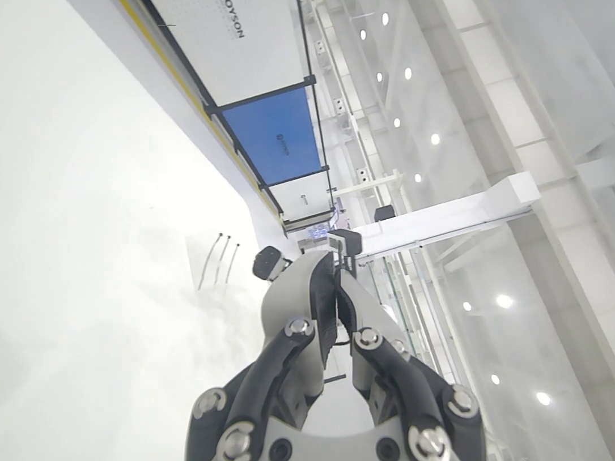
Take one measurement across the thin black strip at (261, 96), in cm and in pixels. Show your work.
True size ~ 77.0 cm
Edges: (221, 110), (315, 78)
Size in pixels = sqrt((315 - 221)**2 + (110 - 78)**2) = 99 px
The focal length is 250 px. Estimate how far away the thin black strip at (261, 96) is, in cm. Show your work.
Distance from the camera = focal length * true size / size in pixels = 250 * 77.0 / 99 = 194.4 cm
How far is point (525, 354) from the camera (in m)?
3.53
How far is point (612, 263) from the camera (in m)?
2.52
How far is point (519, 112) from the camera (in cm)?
296.2
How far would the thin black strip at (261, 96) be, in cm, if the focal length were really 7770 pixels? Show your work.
Distance from the camera = focal length * true size / size in pixels = 7770 * 77.0 / 99 = 6043.3 cm
